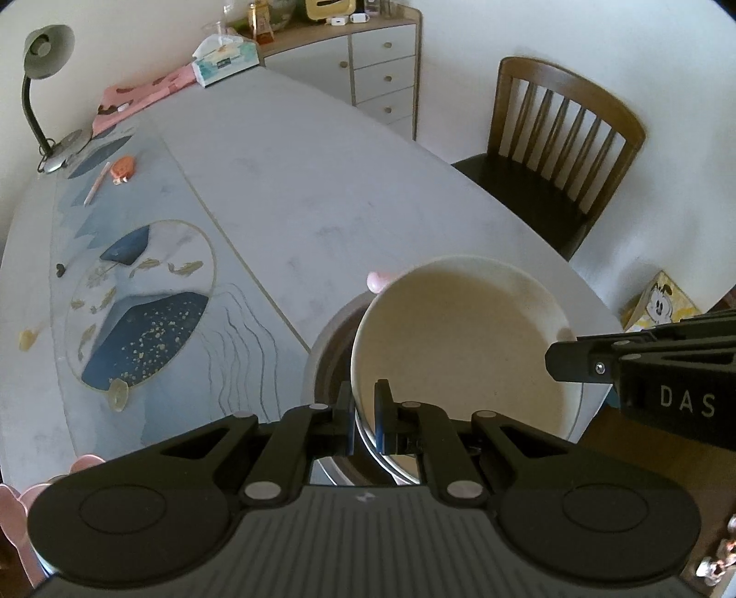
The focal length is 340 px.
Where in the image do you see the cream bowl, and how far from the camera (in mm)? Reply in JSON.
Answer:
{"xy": [460, 340], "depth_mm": 175}

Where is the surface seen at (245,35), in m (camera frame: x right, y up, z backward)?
(-0.353, 0.804, -0.742)

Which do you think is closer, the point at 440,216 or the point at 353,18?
the point at 440,216

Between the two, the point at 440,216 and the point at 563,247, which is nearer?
the point at 440,216

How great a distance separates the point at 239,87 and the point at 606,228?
108.4cm

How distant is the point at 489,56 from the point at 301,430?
1160 millimetres

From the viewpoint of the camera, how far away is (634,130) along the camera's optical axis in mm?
551

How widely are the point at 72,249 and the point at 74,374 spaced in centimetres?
24.5

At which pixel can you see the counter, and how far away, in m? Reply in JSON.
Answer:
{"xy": [321, 193], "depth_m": 0.414}

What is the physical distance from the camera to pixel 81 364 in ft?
0.995

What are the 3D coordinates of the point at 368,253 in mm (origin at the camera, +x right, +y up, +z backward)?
(4, 55, -361)

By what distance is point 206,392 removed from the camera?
0.289 meters

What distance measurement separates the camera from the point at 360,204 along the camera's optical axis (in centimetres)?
40.1

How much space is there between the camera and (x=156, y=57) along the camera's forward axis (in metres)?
0.731

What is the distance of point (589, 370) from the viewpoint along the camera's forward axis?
5.09 inches

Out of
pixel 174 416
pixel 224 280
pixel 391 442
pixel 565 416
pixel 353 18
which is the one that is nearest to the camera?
pixel 391 442

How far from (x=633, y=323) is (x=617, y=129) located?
1.651 ft

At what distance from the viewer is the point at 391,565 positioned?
0.134ft

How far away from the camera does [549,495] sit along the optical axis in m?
0.052
